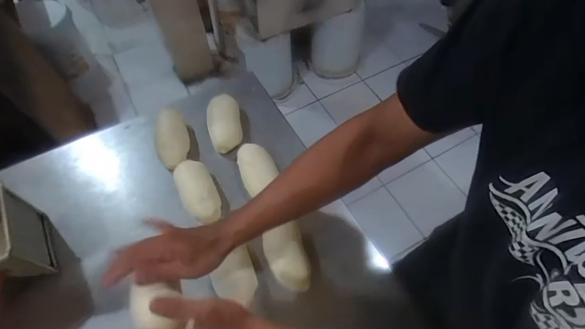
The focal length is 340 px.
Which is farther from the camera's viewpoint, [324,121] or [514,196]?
[324,121]

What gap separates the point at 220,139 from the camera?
0.713 m

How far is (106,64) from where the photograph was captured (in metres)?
2.194

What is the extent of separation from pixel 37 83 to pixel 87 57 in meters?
0.473

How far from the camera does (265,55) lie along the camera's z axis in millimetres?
1778

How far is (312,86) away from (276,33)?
35.6cm

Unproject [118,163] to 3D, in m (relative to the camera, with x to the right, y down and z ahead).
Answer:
(-0.367, -0.002, 0.718)

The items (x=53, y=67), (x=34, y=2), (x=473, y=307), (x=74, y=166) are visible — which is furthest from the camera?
(x=34, y=2)

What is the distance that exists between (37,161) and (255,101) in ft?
1.588

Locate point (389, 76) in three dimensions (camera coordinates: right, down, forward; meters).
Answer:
(0.590, -0.535, 2.075)

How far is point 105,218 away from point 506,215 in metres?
0.665

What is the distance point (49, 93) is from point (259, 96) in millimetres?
1462

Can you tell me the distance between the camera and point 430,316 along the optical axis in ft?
1.751

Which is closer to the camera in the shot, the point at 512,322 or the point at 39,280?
the point at 512,322

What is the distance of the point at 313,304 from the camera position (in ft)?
1.906

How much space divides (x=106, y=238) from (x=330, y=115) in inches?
59.98

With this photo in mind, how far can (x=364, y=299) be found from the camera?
1.873ft

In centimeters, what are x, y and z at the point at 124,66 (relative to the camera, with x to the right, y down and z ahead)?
(-86.4, -50.5, 175.6)

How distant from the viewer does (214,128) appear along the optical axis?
2.340 feet

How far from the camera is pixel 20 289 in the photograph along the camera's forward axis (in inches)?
23.29

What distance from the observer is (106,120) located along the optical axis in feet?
6.751

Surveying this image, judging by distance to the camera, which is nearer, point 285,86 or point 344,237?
point 344,237

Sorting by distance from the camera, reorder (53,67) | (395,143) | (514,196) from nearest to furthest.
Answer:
(514,196), (395,143), (53,67)
